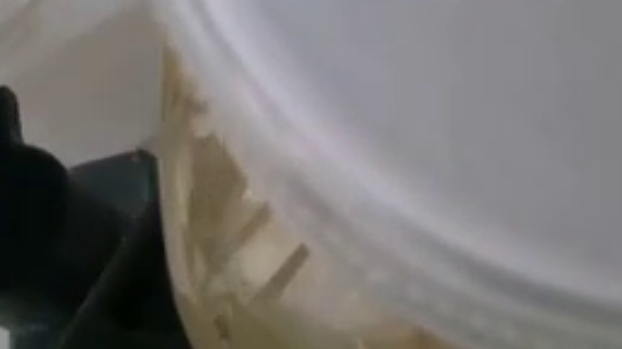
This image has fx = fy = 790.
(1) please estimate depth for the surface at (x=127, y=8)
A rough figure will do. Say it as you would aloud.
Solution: Twenty-eight centimetres
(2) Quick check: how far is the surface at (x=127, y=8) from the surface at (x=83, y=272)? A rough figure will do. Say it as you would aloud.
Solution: Sixteen centimetres
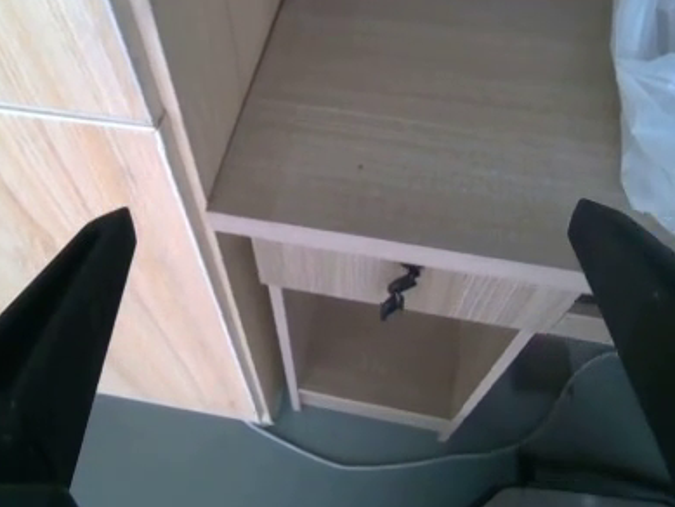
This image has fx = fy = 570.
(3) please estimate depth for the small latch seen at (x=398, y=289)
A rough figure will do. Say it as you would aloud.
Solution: Forty-nine centimetres
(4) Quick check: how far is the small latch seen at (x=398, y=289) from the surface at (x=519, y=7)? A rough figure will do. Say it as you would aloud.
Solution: Thirty-four centimetres
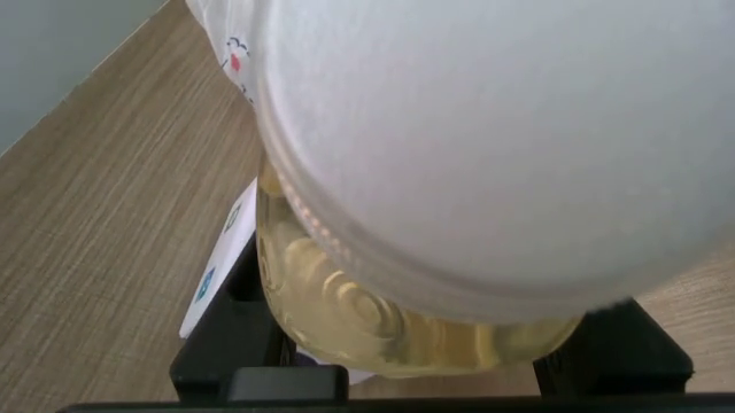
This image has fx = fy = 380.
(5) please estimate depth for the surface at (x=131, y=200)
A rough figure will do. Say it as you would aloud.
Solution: Twenty-two centimetres
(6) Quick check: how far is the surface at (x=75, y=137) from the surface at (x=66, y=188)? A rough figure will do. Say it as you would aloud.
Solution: Four centimetres
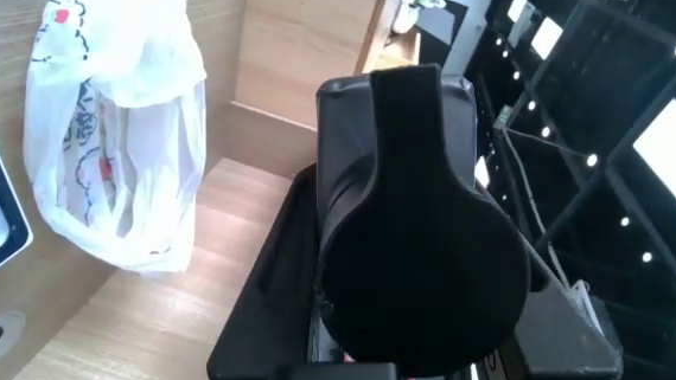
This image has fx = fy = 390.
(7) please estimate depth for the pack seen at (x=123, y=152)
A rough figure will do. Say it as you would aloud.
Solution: Fifty-two centimetres
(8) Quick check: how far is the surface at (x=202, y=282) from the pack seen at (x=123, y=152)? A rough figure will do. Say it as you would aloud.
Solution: Twenty-five centimetres
